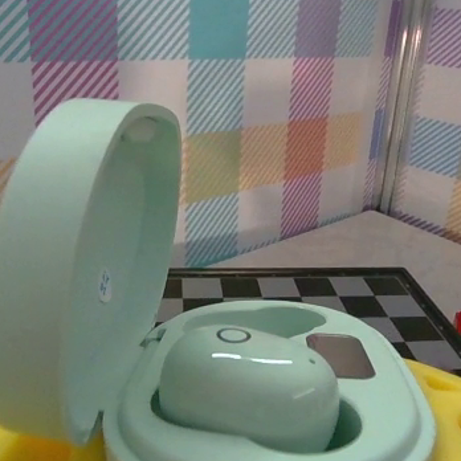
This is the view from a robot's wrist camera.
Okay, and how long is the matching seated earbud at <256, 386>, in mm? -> 22mm
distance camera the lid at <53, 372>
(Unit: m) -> 0.052m
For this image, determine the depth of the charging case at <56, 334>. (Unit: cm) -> 5.1cm
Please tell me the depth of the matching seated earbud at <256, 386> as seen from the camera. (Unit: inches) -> 2.3in
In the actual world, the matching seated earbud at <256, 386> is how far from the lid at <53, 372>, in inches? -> 0.9in
